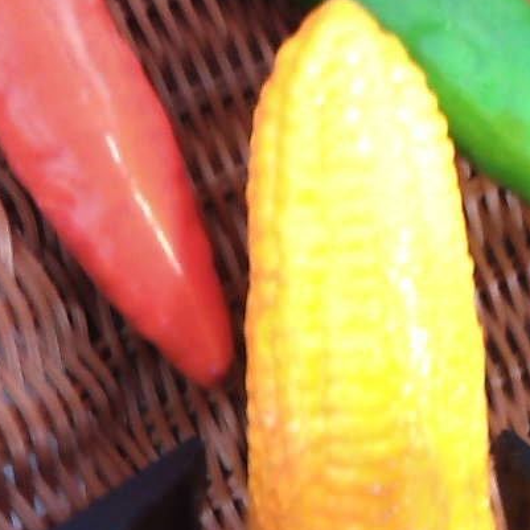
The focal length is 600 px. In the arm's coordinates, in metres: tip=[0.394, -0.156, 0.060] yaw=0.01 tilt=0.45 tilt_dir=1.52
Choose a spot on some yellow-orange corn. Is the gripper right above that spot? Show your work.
Yellow-orange corn: at (370, 386)
Spot straight below the gripper: (357, 450)
Offset right in the picture ~ 0.002 m
Offset up in the picture ~ 0.014 m
Picture right, in the arm's axes = (cos(yaw), sin(yaw)) = (cos(0.01), sin(0.01)) = (1.000, 0.010)
Picture up, in the arm's axes = (-sin(yaw), cos(yaw)) = (-0.010, 1.000)
Move = offset right * picture right + offset up * picture up = 0.002 * (1.000, 0.010) + 0.014 * (-0.010, 1.000) = (0.002, 0.014) m
New position = tip + move = (0.394, -0.156) + (0.002, 0.014) = (0.396, -0.142) m
Length of the move = sqrt(0.002**2 + 0.014**2) = 0.014 m
Lined up (within 0.02 m)? 0.014 < 0.02, so yes
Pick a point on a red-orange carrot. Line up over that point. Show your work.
Red-orange carrot: at (90, 173)
Spot straight below the gripper: (357, 450)
Offset right in the picture ~ -0.052 m
Offset up in the picture ~ 0.057 m
Picture right, in the arm's axes = (cos(yaw), sin(yaw)) = (cos(0.01), sin(0.01)) = (1.000, 0.010)
Picture up, in the arm's axes = (-sin(yaw), cos(yaw)) = (-0.010, 1.000)
Move = offset right * picture right + offset up * picture up = -0.052 * (1.000, 0.010) + 0.057 * (-0.010, 1.000) = (-0.053, 0.056) m
New position = tip + move = (0.394, -0.156) + (-0.053, 0.056) = (0.341, -0.100) m
Length of the move = sqrt((-0.053)**2 + 0.056**2) = 0.077 m
Lined up already (within 0.02 m)? 0.077 >= 0.02, so no
